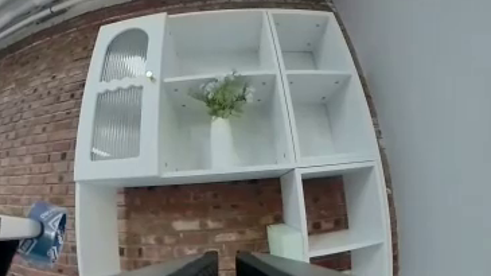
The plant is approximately 6.2 in in width.
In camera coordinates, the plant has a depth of 25.0 in.
